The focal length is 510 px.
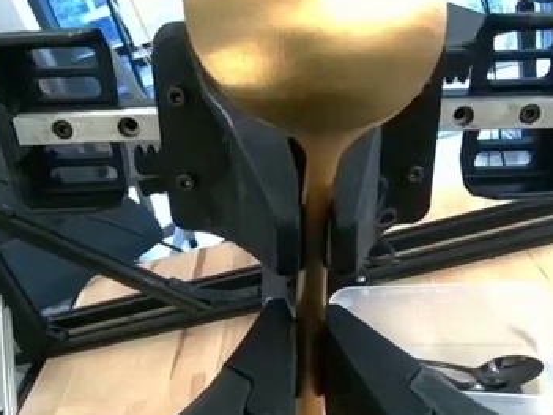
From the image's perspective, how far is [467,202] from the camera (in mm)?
676

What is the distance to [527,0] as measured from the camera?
6.954ft

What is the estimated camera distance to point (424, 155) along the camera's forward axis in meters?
0.150

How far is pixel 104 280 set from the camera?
29.85 inches

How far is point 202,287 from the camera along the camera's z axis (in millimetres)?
613

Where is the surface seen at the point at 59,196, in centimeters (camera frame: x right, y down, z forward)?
(-7.3, -0.4, 17.1)

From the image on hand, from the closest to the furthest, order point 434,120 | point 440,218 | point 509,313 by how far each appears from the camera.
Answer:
point 434,120 → point 509,313 → point 440,218

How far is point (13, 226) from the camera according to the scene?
1.795ft

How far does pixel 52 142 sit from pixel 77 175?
0.062ft

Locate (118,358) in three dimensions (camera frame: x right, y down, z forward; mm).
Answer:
(-189, 181, 599)

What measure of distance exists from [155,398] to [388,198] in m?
0.452

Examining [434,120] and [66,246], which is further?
[66,246]

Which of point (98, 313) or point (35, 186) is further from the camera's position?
point (98, 313)

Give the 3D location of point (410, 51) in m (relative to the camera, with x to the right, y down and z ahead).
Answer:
(0.021, -0.024, 0.082)

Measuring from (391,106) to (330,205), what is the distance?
0.021 m

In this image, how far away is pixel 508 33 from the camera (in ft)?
0.537

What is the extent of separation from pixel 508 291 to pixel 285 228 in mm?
456

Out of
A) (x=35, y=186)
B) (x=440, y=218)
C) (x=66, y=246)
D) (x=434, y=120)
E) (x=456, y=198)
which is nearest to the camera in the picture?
(x=434, y=120)

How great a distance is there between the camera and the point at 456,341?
46.6cm

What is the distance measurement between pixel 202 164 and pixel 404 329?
387 millimetres

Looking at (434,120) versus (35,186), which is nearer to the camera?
(434,120)

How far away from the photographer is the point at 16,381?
592mm
